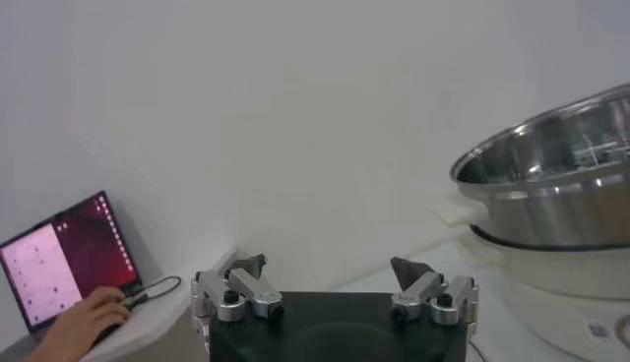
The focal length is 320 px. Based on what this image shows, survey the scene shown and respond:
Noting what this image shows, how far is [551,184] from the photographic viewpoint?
28.1cm

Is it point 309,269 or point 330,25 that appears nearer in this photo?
point 330,25

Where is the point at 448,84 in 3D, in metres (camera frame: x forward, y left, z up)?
(0.673, -0.275, 0.205)

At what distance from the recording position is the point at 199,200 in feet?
2.646

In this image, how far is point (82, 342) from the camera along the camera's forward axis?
49.7 centimetres

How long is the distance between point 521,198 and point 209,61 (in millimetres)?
683

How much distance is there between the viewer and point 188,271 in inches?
29.02

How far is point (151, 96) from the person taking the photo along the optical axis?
0.776 meters

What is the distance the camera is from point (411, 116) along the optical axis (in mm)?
697

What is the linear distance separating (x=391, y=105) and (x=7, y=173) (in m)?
1.029

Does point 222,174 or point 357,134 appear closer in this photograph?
point 357,134

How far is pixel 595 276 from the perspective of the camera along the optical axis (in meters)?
0.292

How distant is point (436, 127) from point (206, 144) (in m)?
0.530

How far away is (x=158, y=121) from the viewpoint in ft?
2.573

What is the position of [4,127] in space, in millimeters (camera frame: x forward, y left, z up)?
(849, 826, 145)

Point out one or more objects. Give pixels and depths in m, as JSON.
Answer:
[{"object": "pot", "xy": [551, 167], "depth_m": 0.483}, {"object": "laptop", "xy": [58, 271], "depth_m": 0.832}]

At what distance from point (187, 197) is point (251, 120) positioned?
257 mm
